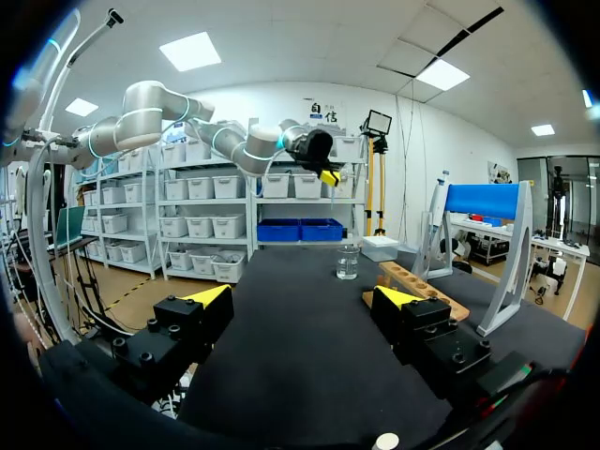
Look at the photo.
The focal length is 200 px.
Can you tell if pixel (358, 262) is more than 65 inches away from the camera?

no

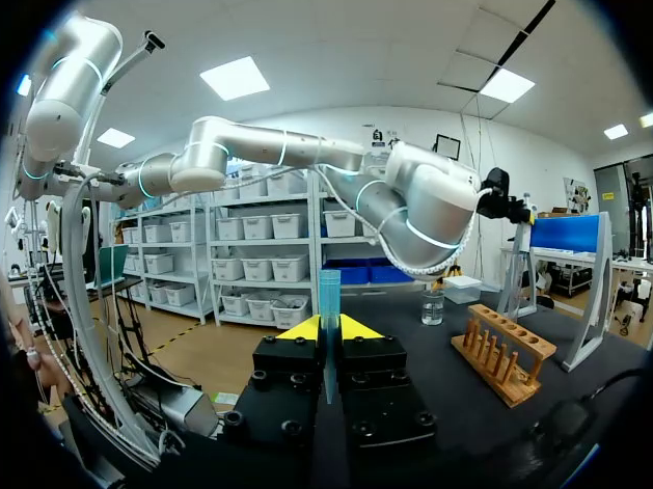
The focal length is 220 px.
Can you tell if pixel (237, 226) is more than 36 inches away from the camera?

yes

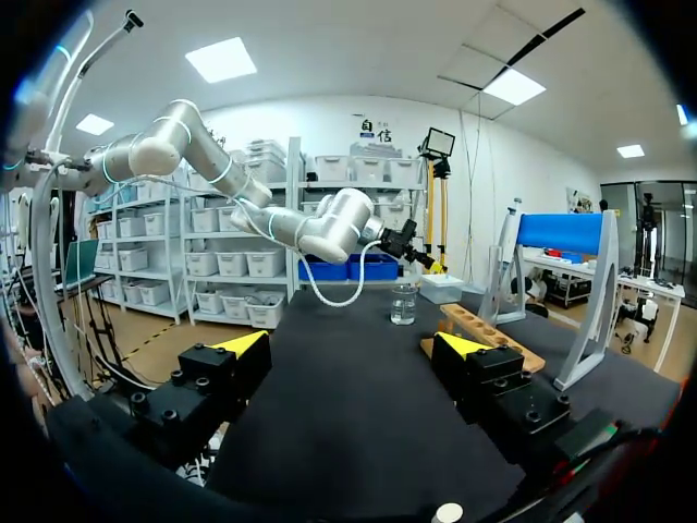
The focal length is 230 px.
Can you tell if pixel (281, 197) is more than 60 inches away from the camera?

yes

